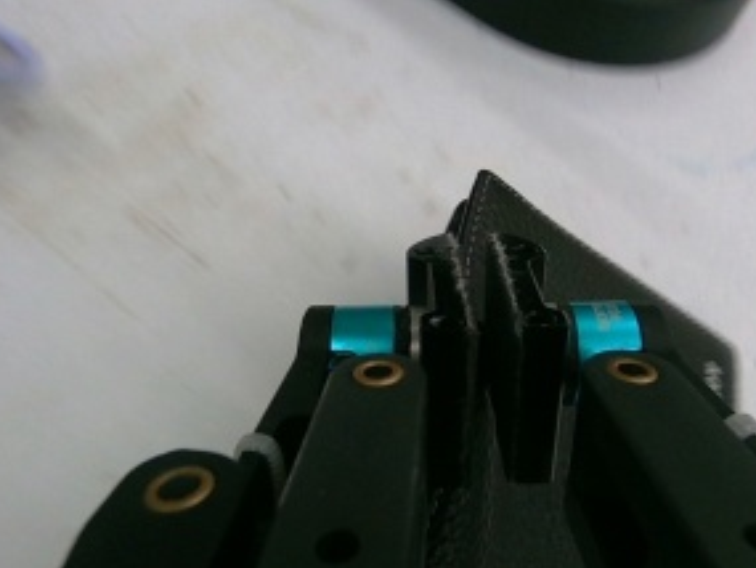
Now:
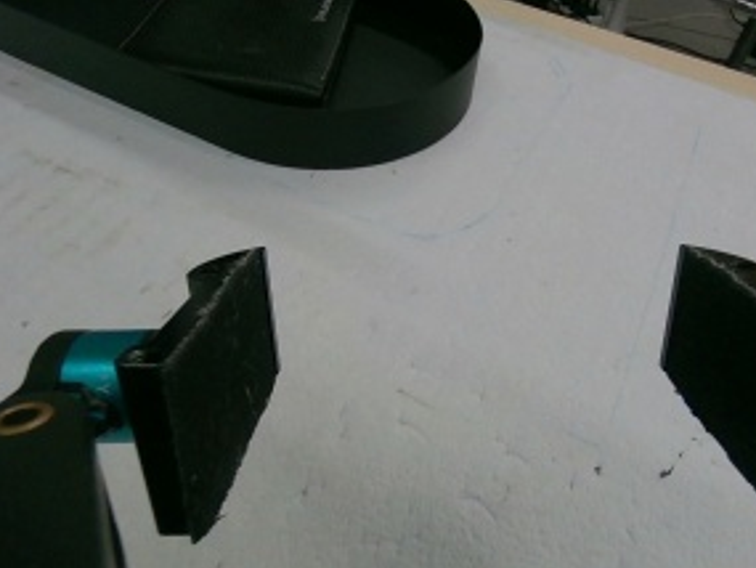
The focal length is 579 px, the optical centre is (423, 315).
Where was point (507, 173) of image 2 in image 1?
out of view
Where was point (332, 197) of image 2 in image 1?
[594, 102]
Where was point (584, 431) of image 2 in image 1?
out of view
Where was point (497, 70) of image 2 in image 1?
out of view
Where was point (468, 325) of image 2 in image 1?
[741, 280]
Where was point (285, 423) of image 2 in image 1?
hidden
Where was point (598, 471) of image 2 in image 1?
out of view
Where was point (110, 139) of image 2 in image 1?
out of view
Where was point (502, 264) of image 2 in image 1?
out of view
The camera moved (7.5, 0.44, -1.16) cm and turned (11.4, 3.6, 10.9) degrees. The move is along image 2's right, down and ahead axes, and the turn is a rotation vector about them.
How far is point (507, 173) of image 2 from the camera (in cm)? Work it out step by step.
In image 1: out of view, so can't triangulate
Depth by eye ~ 25.9 cm
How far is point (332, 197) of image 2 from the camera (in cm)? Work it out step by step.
In image 1: (594, 102)
Lens distortion: small
Corrected for the turn = (594, 102) rotated by (-11.4, -3.6, -10.9) degrees = (517, 204)
Shift in x = 517 - 332 = 185 px
Pixels from centre = 517 - 423 = 94 px
Depth = (focal length * move right - pixels from centre * move ahead) / shift = (579 * 7.5 - 94 * (-1.16)) / 185 = (4342.5 - (-109.04)) / 185 = 4451.54 / 185 = 24.1 cm
